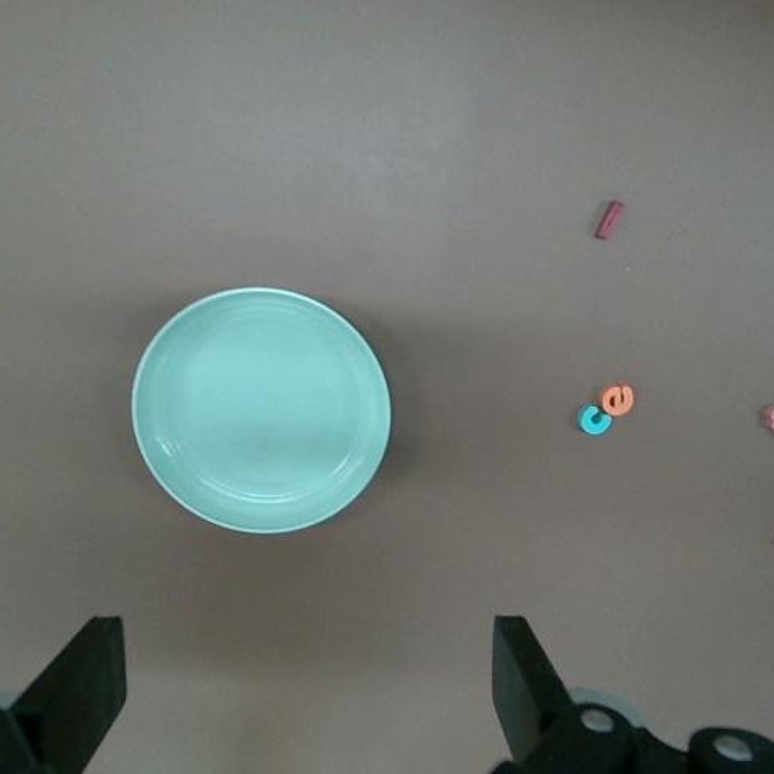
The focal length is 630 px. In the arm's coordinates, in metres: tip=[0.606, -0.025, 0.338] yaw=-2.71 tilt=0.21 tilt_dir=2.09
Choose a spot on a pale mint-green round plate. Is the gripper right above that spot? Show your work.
Pale mint-green round plate: pixel (265, 407)
Going straight down, the gripper lands at: (327, 347)
Error right in the image ≈ -0.051 m
Error up in the image ≈ -0.048 m
Image right, in the arm's axes = (cos(yaw), sin(yaw)) = (cos(-2.71), sin(-2.71)) = (-0.908, -0.418)
Image up, in the arm's axes = (-sin(yaw), cos(yaw)) = (0.418, -0.908)
Move = error right · image right + error up · image up = -0.051 · (-0.908, -0.418) + (-0.048) · (0.418, -0.908) = (0.026, 0.065) m
Target = tip + move = (0.606, -0.025) + (0.026, 0.065) = (0.632, 0.040) m
Distance to move = √(0.026² + 0.065²) = 0.070 m
Lined up (within 0.02 m)? 0.070 ≥ 0.02, so no
